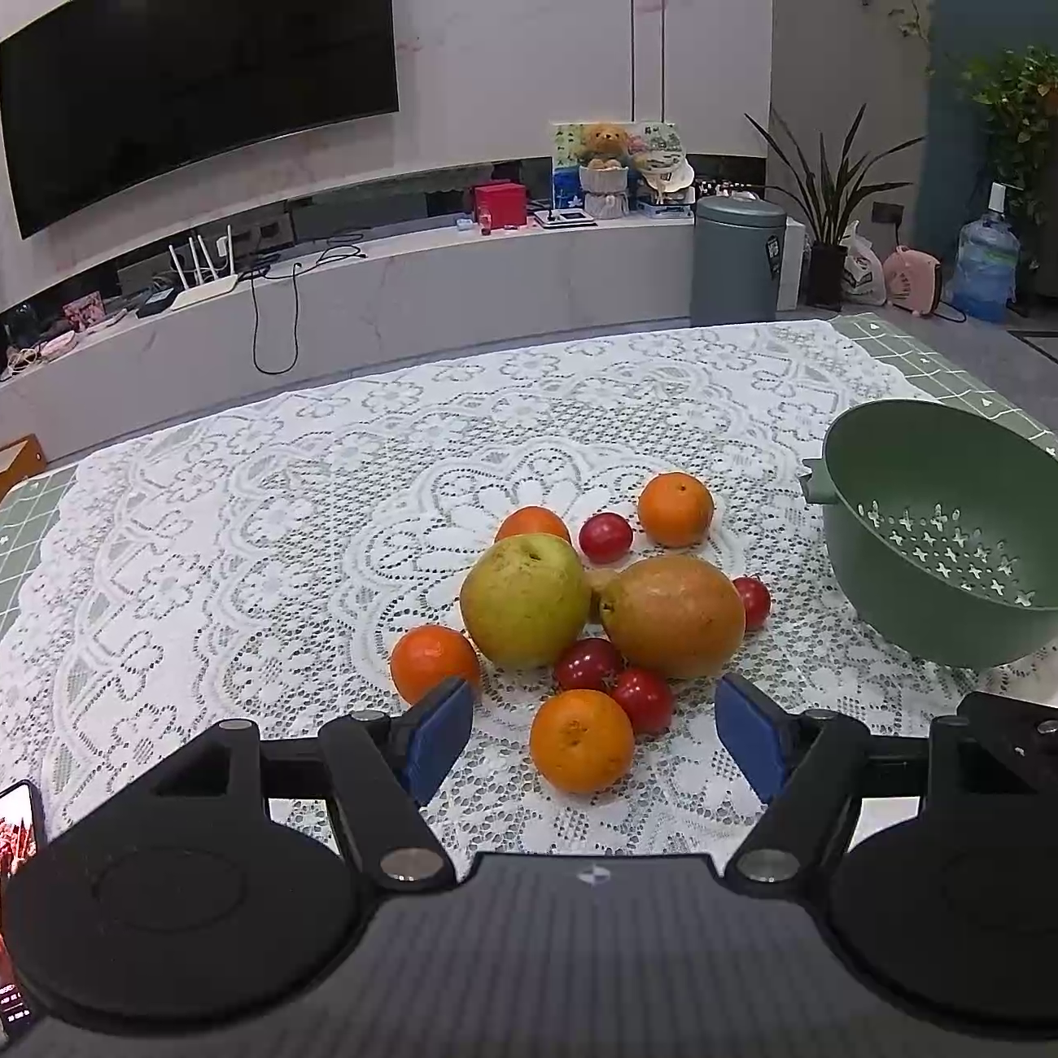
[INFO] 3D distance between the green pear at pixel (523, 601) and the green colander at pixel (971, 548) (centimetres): 32
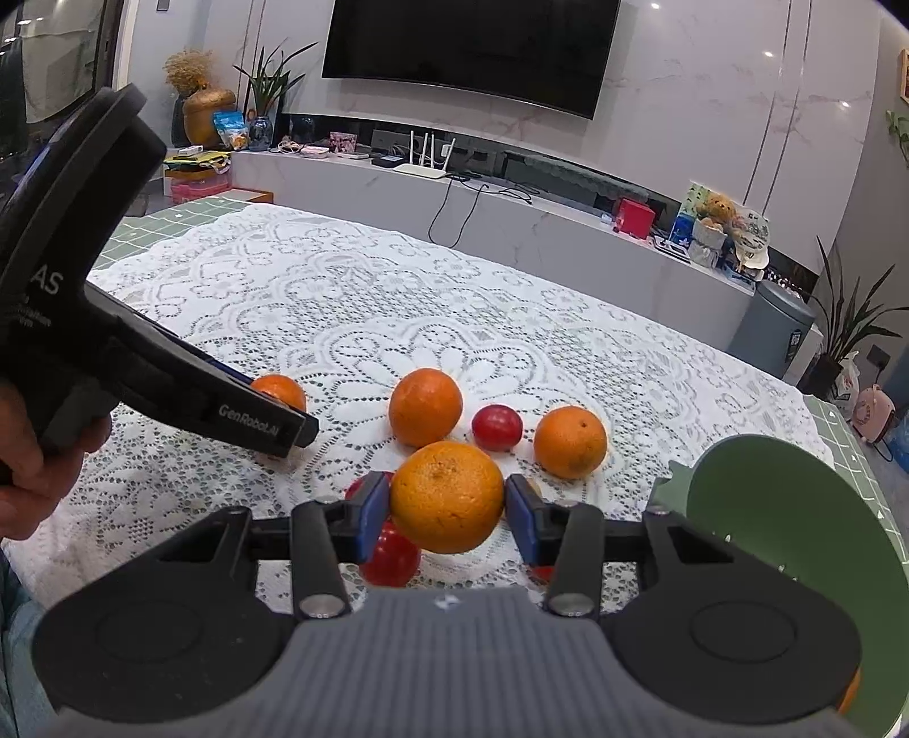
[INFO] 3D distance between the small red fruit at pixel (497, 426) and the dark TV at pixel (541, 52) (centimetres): 164
